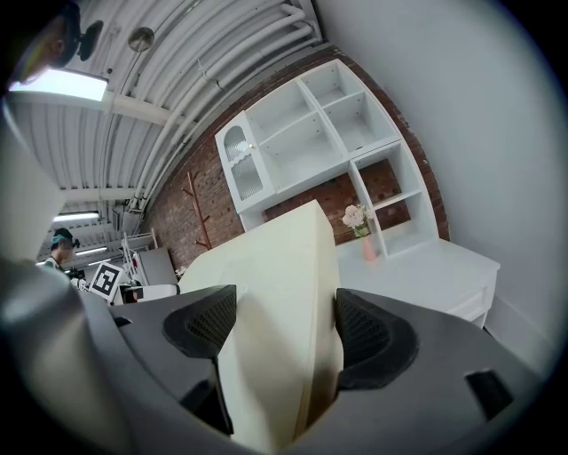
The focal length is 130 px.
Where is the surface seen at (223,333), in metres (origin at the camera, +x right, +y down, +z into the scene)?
(-0.039, 0.069, 0.067)

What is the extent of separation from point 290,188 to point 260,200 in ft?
0.602

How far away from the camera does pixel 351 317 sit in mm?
62

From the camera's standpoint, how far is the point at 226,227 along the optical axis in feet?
4.399

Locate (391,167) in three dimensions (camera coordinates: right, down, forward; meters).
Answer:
(0.655, -0.346, 0.661)

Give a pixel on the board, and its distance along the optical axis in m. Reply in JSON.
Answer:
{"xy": [276, 312], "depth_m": 0.075}

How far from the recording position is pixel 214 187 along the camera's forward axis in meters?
1.351

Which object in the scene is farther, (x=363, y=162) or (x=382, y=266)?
(x=363, y=162)

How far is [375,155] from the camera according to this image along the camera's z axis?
56.1 cm

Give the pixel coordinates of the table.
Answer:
(435, 267)

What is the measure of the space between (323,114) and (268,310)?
0.831 metres

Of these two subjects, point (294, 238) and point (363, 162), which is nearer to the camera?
point (294, 238)

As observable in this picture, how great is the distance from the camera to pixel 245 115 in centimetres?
73.5

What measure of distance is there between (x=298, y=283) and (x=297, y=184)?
657 mm

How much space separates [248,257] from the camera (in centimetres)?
12.2

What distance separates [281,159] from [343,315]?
102.0 cm

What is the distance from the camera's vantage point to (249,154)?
2.477 feet

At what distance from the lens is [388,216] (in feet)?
2.531
